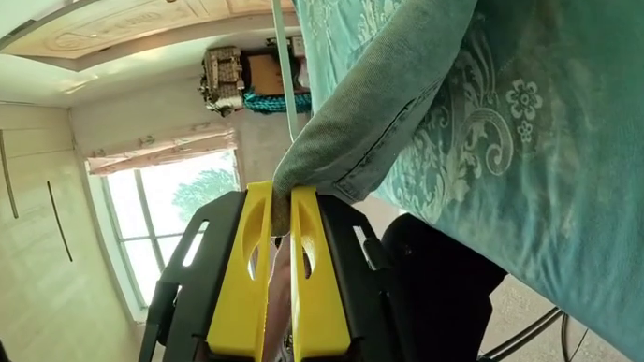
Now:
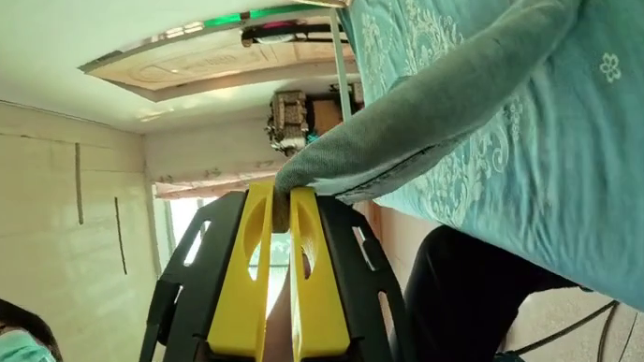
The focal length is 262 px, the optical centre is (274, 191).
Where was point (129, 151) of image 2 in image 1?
[56, 127]
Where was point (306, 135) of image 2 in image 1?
[242, 93]
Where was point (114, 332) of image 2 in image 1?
[72, 324]
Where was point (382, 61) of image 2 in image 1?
[328, 13]
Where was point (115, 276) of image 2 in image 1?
[61, 265]
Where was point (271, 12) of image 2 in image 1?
out of view
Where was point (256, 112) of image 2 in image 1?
[187, 72]
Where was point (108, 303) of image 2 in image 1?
[59, 296]
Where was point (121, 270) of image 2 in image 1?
[66, 258]
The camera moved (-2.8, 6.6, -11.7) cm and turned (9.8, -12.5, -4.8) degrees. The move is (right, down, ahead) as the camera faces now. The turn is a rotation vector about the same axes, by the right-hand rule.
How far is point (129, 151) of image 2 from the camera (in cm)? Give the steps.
In image 1: (56, 127)
Lens distortion: too large to triangulate
Estimated depth ≈ 365.5 cm
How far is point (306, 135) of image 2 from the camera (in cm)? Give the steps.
In image 1: (242, 93)
Lens distortion: small
With the camera's turn undone = (242, 93) rotated by (-9.8, 12.5, 4.8) degrees = (306, 142)
Disparity in y = 142 - 135 = 7 px, too small to triangulate
Estimated depth ≈ 272.8 cm
